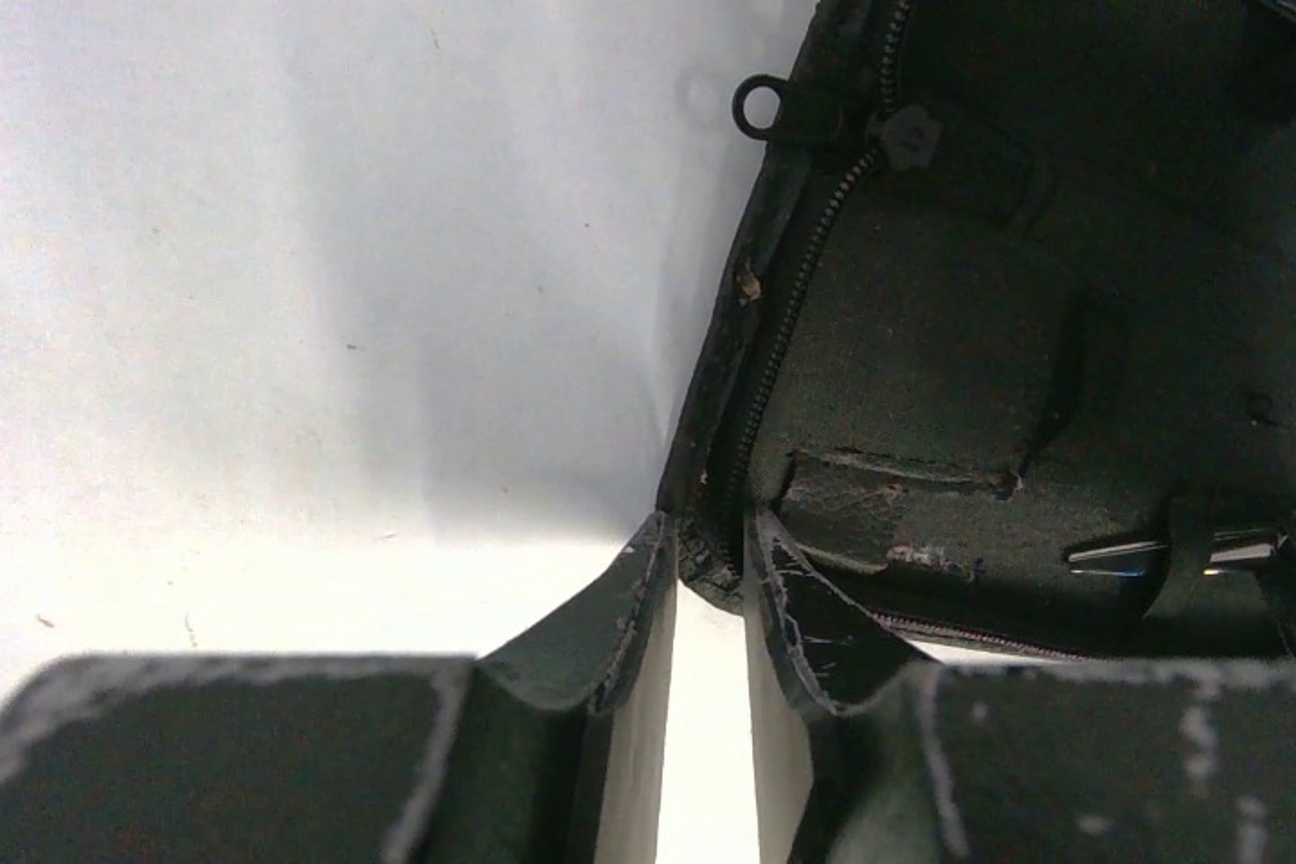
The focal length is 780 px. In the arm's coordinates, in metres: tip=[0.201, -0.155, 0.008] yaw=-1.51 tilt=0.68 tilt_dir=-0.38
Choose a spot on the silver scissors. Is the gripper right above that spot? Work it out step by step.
Silver scissors: pixel (1244, 548)
Where the gripper would land: (707, 529)
Error right in the picture ≈ 0.142 m
Error up in the picture ≈ -0.023 m
Picture right, in the arm's axes = (cos(yaw), sin(yaw)) = (cos(-1.51), sin(-1.51)) = (0.061, -0.998)
Picture up, in the arm's axes = (-sin(yaw), cos(yaw)) = (0.998, 0.061)
Move = error right × picture right + error up × picture up = 0.142 × (0.061, -0.998) + (-0.023) × (0.998, 0.061) = (-0.014, -0.143) m
New position = tip + move = (0.201, -0.155) + (-0.014, -0.143) = (0.187, -0.298) m
Distance to move = √((-0.014)² + (-0.143)²) = 0.144 m
Lined up (within 0.02 m)? 0.144 ≥ 0.02, so no
